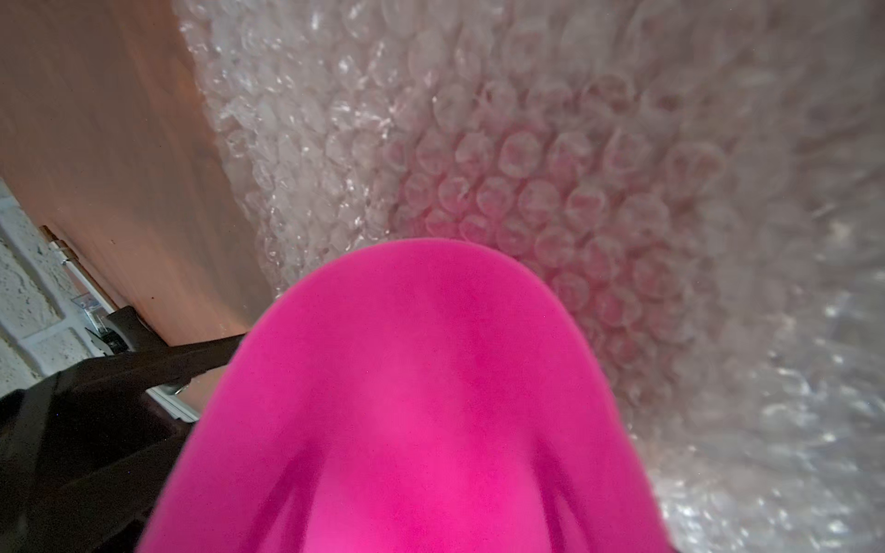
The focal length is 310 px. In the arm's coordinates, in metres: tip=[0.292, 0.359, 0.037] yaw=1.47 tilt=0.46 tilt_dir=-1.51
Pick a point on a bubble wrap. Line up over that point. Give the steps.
Bubble wrap: pixel (652, 144)
Going straight down, the gripper lands at: (458, 390)
Gap right in the picture ≈ 0.035 m
Gap up in the picture ≈ 0.082 m
Picture right, in the arm's axes = (cos(yaw), sin(yaw)) = (cos(1.47), sin(1.47)) = (0.101, 0.995)
Picture up, in the arm's axes = (-sin(yaw), cos(yaw)) = (-0.995, 0.101)
Move = gap right · picture right + gap up · picture up = 0.035 · (0.101, 0.995) + 0.082 · (-0.995, 0.101) = (-0.078, 0.043) m
New position = tip + move = (0.292, 0.359) + (-0.078, 0.043) = (0.214, 0.402) m
Distance to move = √((-0.078)² + 0.043²) = 0.089 m
Lined up to begin with (within 0.02 m)? 0.089 ≥ 0.02, so no
